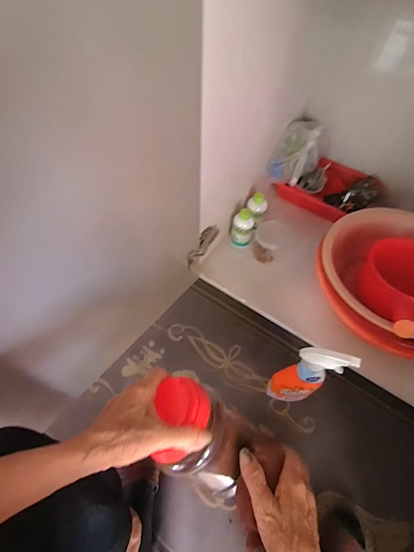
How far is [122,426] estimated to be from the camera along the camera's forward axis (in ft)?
0.974

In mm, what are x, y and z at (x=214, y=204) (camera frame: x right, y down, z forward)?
(19, -177, 779)

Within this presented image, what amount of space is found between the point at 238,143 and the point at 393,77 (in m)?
0.454

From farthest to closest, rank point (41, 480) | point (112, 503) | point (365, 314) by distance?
point (365, 314) → point (112, 503) → point (41, 480)

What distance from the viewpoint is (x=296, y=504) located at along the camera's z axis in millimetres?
307

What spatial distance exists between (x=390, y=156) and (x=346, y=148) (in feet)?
0.417

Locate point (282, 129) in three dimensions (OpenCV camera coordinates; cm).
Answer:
(20.4, -39.3, 84.6)

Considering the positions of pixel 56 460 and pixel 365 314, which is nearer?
pixel 56 460

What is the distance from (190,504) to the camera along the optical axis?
60.5cm

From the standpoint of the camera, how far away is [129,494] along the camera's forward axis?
1.759 ft

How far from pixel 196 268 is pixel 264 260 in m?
0.184

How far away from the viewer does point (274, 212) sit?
985 millimetres

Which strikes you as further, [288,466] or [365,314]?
[365,314]

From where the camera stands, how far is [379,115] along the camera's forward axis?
34.06 inches

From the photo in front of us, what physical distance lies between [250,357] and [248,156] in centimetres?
51.3

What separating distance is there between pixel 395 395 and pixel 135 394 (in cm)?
64.1

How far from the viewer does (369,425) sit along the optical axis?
2.581 ft

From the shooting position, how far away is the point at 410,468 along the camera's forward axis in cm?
77.7

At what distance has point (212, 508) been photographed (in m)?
0.595

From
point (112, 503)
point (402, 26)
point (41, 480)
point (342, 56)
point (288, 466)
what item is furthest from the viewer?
point (342, 56)

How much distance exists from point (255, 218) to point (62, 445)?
0.690 meters

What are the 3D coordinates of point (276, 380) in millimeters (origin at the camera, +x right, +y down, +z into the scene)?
(147, 221, 665)

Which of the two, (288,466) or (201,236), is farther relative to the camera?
(201,236)
